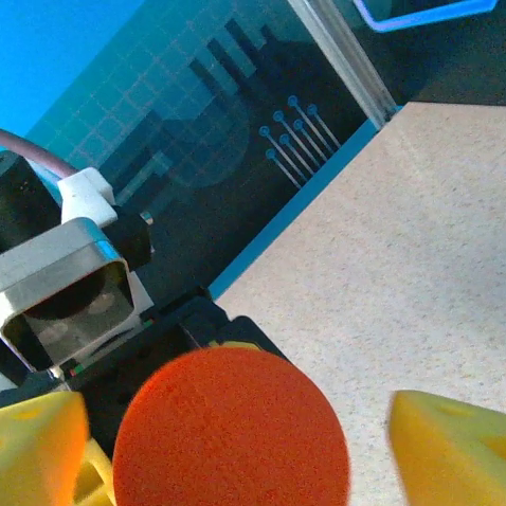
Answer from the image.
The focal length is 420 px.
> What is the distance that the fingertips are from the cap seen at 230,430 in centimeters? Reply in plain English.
0.5 cm, roughly.
